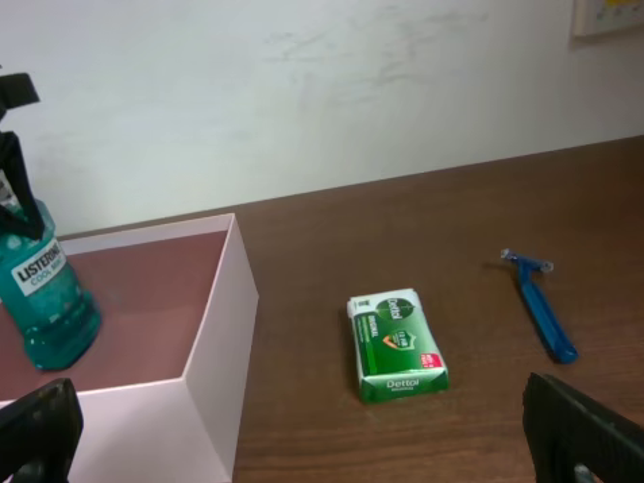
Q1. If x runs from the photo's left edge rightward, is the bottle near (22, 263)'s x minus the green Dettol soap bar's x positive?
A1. no

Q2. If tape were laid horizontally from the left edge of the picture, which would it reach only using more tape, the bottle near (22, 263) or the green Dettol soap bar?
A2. the green Dettol soap bar

